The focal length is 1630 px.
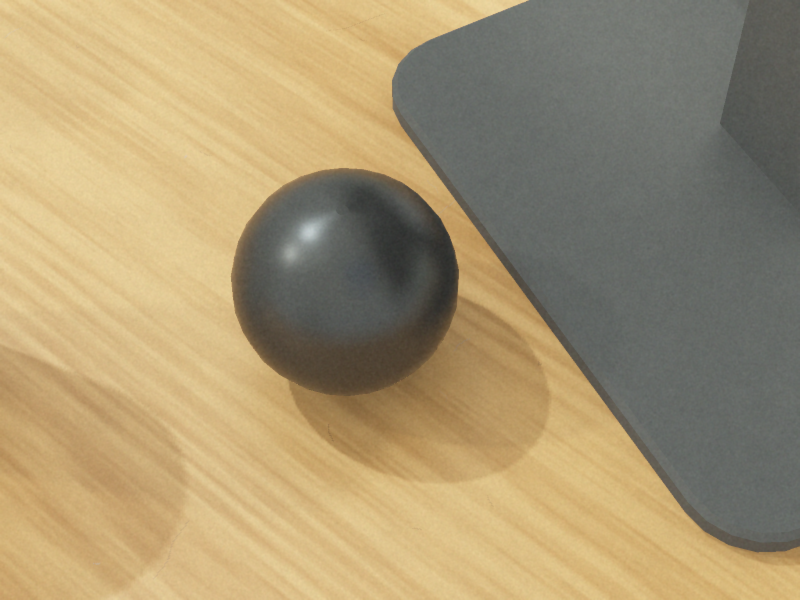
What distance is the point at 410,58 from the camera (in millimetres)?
562

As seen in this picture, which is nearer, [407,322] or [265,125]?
[407,322]

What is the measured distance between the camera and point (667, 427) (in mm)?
476

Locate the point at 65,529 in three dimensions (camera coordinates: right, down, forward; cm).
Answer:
(-9.6, 6.6, 46.8)

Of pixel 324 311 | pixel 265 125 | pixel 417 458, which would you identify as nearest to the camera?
pixel 324 311

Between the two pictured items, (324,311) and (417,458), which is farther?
(417,458)

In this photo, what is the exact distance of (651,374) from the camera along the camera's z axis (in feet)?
1.598

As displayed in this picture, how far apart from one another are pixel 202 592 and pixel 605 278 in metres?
0.157

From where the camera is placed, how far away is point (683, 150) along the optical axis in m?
0.538

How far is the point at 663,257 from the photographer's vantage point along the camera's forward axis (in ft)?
1.681

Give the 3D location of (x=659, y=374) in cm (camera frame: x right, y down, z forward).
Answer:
(7.8, 2.2, 48.7)

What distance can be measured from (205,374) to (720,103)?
0.197 m

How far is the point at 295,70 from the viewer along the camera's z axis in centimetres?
57.3

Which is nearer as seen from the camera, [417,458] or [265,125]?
[417,458]

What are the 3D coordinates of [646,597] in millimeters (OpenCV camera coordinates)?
(69, 83, 456)

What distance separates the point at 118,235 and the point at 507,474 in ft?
0.498

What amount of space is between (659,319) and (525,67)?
11.2 centimetres

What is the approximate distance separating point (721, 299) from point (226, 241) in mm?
159

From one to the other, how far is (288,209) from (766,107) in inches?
6.40

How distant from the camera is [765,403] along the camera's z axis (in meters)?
0.481

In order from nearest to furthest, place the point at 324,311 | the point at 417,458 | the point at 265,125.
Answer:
the point at 324,311 < the point at 417,458 < the point at 265,125

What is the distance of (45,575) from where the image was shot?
1.507 feet

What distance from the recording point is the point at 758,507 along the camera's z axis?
18.15 inches
